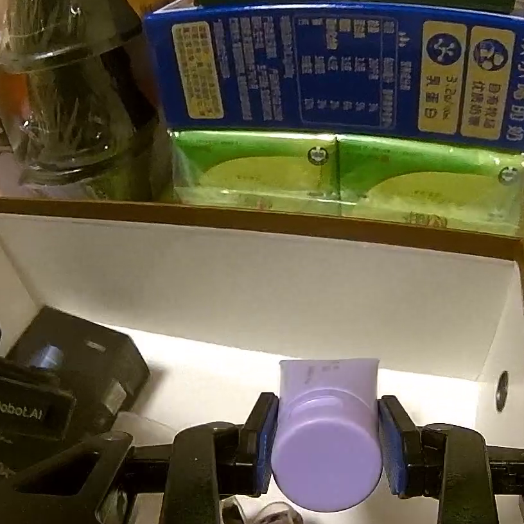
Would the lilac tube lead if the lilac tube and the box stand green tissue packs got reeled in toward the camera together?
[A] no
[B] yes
[B] yes
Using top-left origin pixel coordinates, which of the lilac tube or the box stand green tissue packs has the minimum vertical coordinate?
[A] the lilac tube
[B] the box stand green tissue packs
[B] the box stand green tissue packs
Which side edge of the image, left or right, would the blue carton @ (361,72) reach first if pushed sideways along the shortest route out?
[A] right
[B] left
[A] right
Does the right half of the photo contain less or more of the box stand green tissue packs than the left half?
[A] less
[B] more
[B] more
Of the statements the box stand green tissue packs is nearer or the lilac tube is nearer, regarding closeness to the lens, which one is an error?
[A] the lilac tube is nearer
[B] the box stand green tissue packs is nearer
[B] the box stand green tissue packs is nearer
